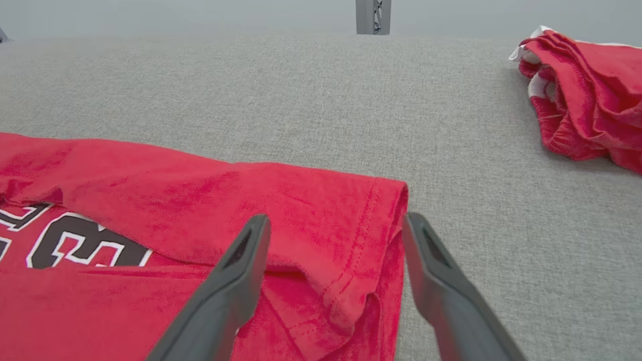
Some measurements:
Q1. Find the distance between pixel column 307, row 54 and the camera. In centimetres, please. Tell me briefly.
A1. Estimated at 34.0 centimetres.

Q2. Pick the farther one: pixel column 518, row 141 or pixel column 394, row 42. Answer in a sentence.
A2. I'd go with pixel column 394, row 42.

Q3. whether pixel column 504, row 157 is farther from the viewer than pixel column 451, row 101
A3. no

